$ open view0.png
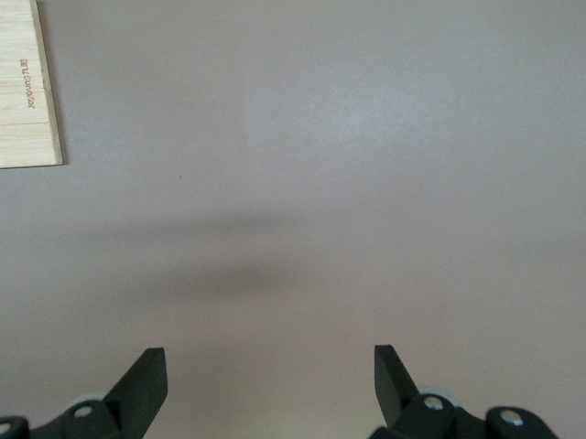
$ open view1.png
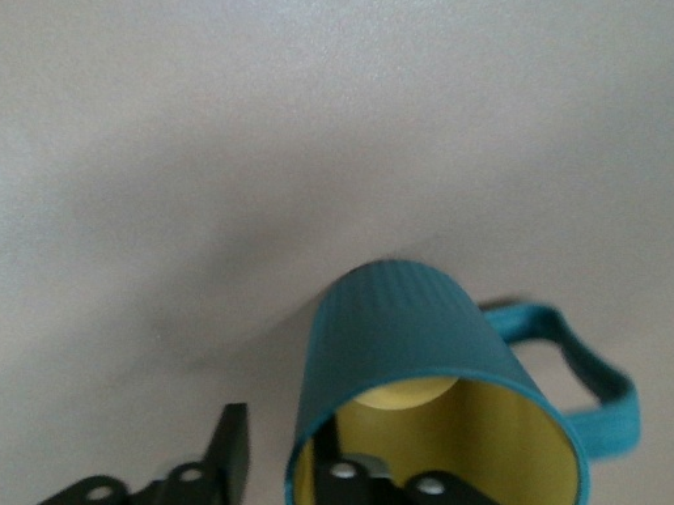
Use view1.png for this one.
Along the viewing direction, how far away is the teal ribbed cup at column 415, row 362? About 14.5 centimetres.
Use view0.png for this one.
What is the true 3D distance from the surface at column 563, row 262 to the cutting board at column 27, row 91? About 87.0 centimetres.
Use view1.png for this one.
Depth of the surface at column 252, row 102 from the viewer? About 19.4 centimetres.
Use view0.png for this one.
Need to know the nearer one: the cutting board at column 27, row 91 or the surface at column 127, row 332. The cutting board at column 27, row 91.
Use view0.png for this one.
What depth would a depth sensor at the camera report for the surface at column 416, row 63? About 51.8 centimetres.
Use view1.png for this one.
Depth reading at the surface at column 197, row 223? About 20.8 centimetres.
